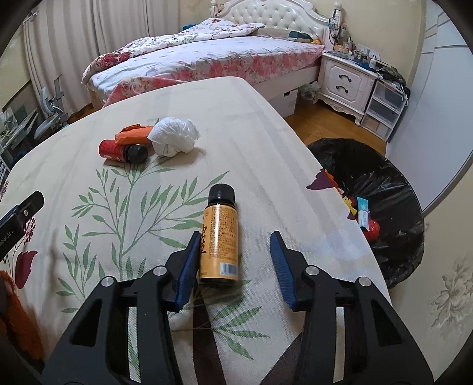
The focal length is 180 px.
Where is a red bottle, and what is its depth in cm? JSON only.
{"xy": [123, 150], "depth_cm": 16.4}
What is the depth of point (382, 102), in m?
1.083
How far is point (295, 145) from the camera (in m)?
0.188
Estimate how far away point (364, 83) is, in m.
1.076
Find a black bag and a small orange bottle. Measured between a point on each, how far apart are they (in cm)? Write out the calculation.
Black bag: pixel (384, 178), depth ≈ 27.9 cm
Small orange bottle: pixel (219, 234), depth ≈ 10.6 cm
Offset in the image plane ≈ 31.2 cm
Depth offset = 27.9 − 10.6 = 17.3 cm
Straight-line distance = √(offset in the image plane² + depth offset²) = √(31.2² + 17.3²) = 35.7 cm
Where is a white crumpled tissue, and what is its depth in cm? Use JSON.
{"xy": [174, 140], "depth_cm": 16.3}
